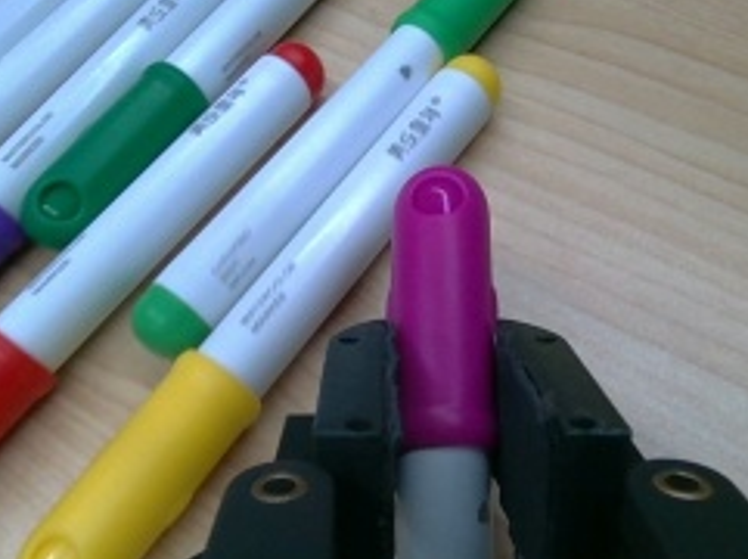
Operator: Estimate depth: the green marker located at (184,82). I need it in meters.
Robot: 0.148 m
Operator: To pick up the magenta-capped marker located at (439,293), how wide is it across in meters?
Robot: 0.015 m
